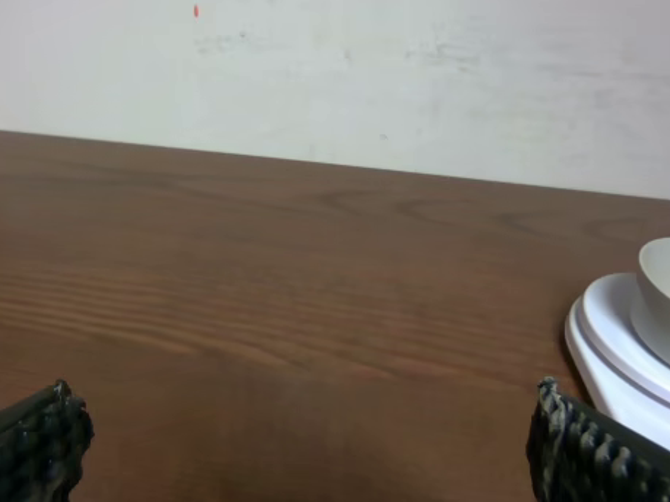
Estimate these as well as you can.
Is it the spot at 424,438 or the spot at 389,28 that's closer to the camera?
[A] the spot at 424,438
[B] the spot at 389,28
A
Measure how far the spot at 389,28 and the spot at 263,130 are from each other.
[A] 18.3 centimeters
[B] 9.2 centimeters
A
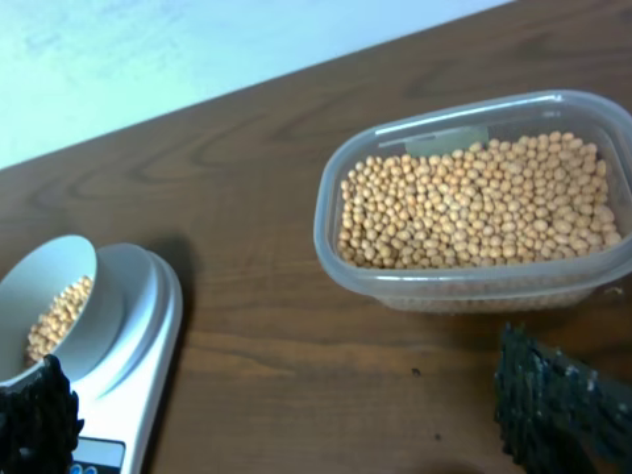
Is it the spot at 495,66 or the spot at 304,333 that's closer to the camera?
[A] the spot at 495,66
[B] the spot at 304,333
B
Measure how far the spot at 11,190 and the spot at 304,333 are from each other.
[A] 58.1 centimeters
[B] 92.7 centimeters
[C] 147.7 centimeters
A
